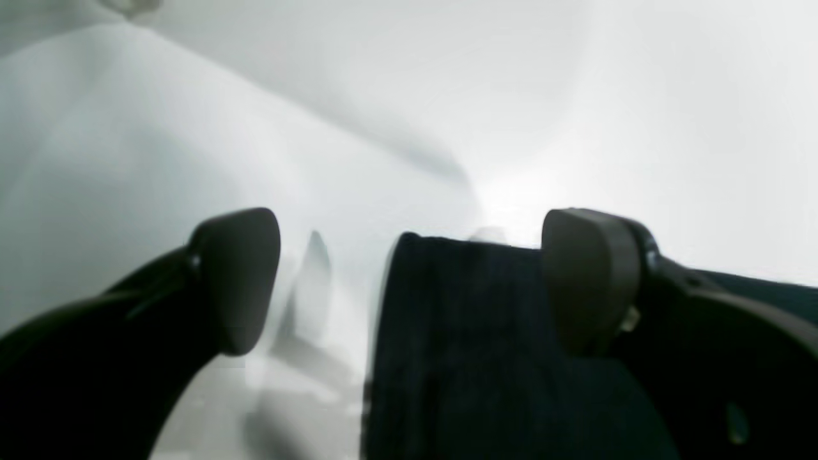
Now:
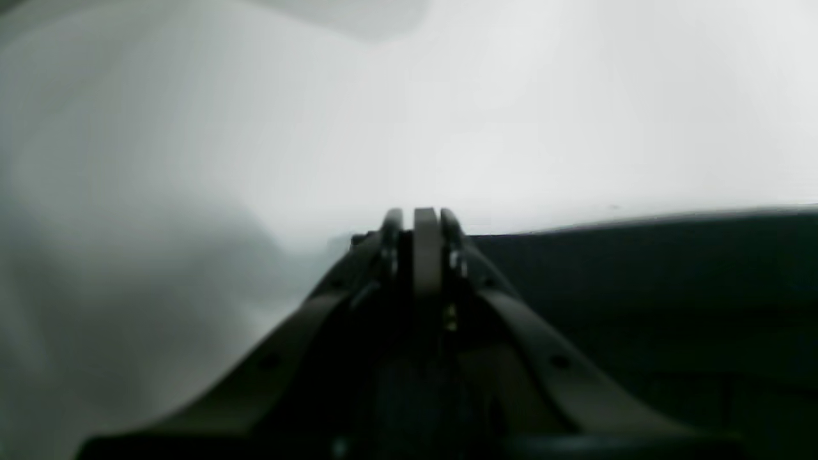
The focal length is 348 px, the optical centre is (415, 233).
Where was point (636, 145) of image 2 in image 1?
out of view
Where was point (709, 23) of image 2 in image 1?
out of view
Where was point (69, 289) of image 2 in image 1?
out of view
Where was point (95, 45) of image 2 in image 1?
out of view
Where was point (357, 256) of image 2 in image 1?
on the gripper
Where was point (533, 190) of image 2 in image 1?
out of view
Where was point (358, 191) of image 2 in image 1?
out of view
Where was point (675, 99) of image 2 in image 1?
out of view
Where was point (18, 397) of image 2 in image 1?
out of view
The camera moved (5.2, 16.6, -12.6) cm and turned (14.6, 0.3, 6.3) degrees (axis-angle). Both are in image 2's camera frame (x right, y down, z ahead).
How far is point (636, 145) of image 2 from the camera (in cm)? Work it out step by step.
Match in image 1: out of view, so can't triangulate
Depth ≈ 24.7 cm
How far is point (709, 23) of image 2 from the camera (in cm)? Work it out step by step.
Match in image 1: out of view, so can't triangulate
Depth ≈ 27.9 cm
